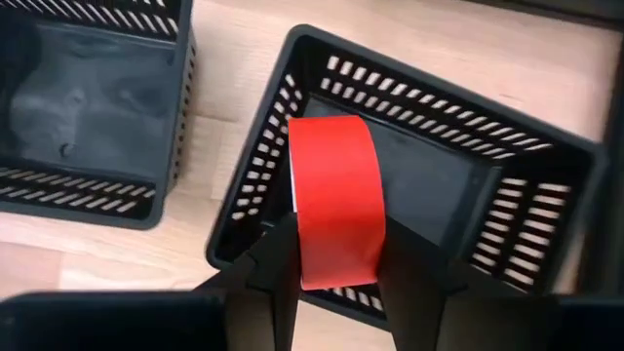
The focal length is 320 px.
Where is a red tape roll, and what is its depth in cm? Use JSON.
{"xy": [336, 176], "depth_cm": 8.9}
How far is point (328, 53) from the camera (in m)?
0.14
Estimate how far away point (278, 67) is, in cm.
13.5
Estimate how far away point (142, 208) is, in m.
0.15
